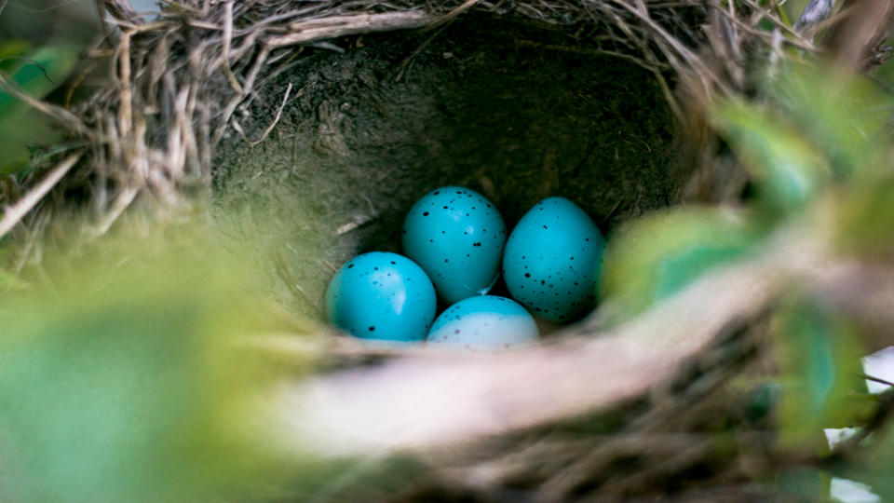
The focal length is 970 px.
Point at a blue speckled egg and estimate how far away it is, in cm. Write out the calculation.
Position in the image: (554, 260)
Opposite edges: (553, 320), (555, 197)
Span in pixels = √((555 - 553)² + (320 - 197)²) = 123 px
Real span ≈ 2.5 cm
Depth = focal length · real span / span in pixels = 970 · 2.5 / 123 = 19.7 cm
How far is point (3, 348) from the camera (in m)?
0.077
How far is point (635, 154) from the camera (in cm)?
19.8
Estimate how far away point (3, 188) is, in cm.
15.6
